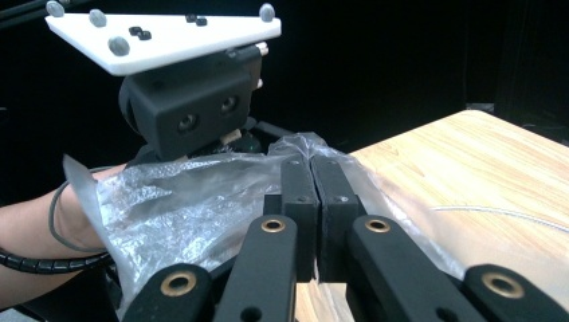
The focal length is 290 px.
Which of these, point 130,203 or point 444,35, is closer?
point 130,203

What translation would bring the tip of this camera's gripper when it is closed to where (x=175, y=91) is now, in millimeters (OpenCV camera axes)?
(-53, -35, 7)

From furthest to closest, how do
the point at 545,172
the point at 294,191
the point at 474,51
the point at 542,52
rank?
the point at 474,51 > the point at 542,52 > the point at 545,172 > the point at 294,191

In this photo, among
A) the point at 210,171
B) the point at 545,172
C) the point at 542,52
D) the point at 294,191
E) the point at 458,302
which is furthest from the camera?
the point at 542,52

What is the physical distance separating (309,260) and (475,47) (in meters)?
1.516

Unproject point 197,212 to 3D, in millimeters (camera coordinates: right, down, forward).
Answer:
(-28, 17, 97)

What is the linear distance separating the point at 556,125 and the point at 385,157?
1.196m

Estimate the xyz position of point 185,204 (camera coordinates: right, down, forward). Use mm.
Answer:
(-33, 15, 98)

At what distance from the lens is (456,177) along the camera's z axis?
0.430m

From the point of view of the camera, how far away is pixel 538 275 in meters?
0.287

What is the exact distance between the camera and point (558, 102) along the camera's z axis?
1.156 m

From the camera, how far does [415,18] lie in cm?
110.1

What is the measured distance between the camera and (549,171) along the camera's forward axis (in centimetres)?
39.4

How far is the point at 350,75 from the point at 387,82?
17.5 cm

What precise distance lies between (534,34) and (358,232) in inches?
57.51

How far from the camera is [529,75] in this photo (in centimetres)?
118.3

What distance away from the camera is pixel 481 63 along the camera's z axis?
4.204 feet

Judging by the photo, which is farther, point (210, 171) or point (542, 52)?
point (542, 52)

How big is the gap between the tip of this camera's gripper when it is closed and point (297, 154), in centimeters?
1.2

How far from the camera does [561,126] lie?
1199 mm

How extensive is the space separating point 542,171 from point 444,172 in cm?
11.9

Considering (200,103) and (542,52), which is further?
(542,52)

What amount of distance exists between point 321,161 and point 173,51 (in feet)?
0.234

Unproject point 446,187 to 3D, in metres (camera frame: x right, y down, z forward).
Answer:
(0.235, 0.038, 0.419)

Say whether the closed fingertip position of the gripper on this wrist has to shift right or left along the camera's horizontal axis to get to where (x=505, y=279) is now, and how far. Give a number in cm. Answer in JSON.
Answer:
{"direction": "right", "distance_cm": 3.2}

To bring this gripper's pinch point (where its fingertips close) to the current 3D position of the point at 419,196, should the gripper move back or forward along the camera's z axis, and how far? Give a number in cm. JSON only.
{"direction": "forward", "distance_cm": 30.7}

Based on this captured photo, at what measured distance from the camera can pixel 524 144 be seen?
1.473 ft
